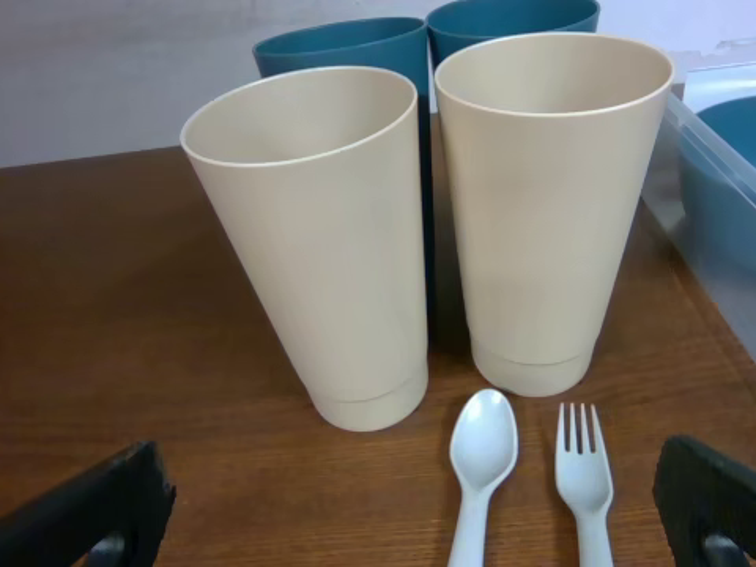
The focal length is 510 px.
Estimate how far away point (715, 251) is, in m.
0.280
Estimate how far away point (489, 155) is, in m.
0.190
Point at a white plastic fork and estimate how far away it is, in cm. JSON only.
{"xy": [581, 462], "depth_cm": 24.6}
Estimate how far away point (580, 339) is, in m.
0.257
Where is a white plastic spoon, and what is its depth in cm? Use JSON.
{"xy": [484, 440], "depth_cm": 25.7}
